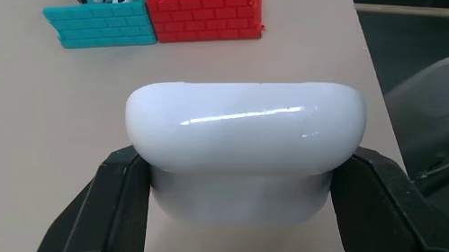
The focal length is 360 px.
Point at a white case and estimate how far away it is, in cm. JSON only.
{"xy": [246, 147], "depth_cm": 7.3}
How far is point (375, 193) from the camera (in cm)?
7.4
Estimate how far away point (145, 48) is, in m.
0.242
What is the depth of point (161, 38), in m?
0.238
